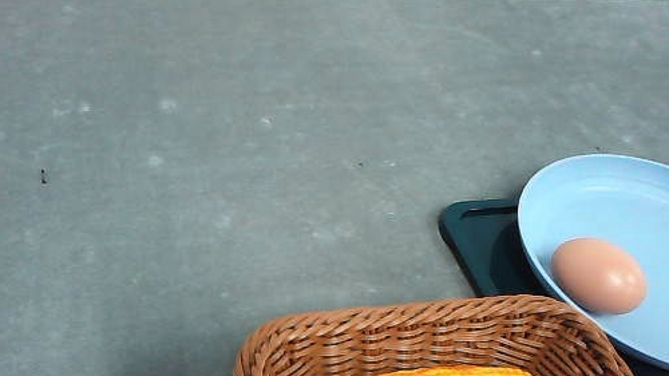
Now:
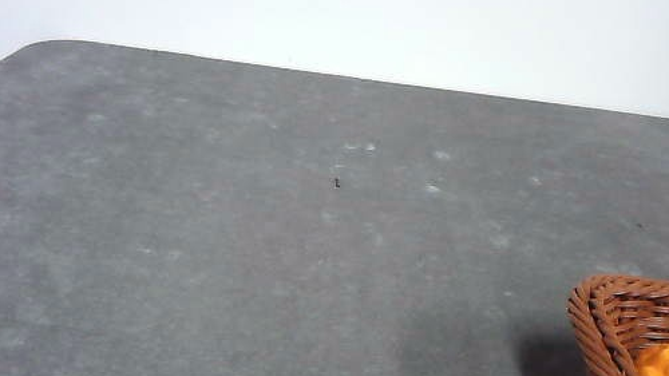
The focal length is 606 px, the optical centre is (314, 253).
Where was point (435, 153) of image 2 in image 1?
[161, 102]
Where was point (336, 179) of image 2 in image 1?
[42, 171]
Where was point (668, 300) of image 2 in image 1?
[335, 333]
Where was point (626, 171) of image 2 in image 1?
[358, 88]
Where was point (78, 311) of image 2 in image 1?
out of view
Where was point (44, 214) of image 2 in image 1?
out of view
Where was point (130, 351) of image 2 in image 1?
out of view
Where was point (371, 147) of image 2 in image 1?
[86, 108]
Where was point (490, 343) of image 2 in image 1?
[201, 368]
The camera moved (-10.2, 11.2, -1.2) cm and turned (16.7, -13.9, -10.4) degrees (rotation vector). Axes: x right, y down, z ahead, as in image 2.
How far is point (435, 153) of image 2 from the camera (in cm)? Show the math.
In image 1: (161, 102)
Lens distortion: small
Without the rotation = (161, 102) rotated by (-16.7, 13.9, 10.4) degrees = (326, 273)
Shift in y = 273 - 153 = 120 px
Pixels from centre = 273 - 253 = 20 px
Depth = (focal length * move down - pixels from centre * move ahead) / shift = (606 * 11.2 - 20 * (-1.2)) / 120 = (6787.2 - (-24)) / 120 = 6811.2 / 120 = 56.8 cm
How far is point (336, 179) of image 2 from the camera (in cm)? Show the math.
In image 1: (42, 171)
Lens distortion: small
Without the rotation = (42, 171) rotated by (-16.7, 13.9, 10.4) degrees = (207, 317)
Shift in y = 317 - 179 = 138 px
Pixels from centre = 317 - 253 = 64 px
Depth = (focal length * move down - pixels from centre * move ahead) / shift = (606 * 11.2 - 64 * (-1.2)) / 138 = (6787.2 - (-76.8)) / 138 = 6864 / 138 = 49.7 cm
